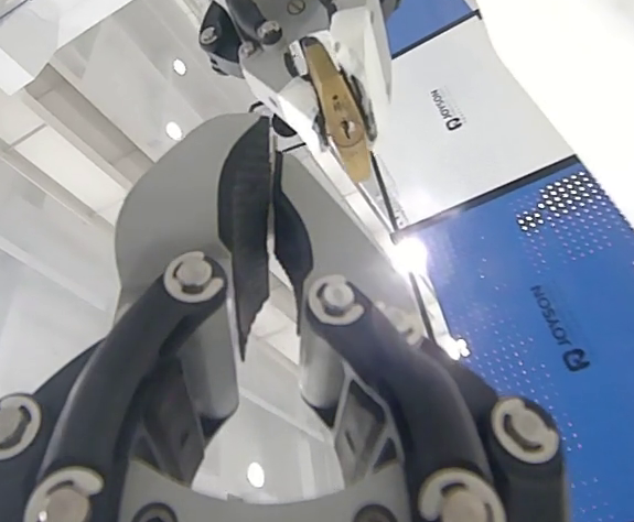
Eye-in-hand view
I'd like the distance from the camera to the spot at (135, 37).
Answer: 4.87 m
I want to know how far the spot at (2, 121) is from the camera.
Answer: 3.36 m
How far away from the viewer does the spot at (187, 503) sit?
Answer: 0.07 m
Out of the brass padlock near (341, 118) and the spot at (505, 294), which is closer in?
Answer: the brass padlock near (341, 118)
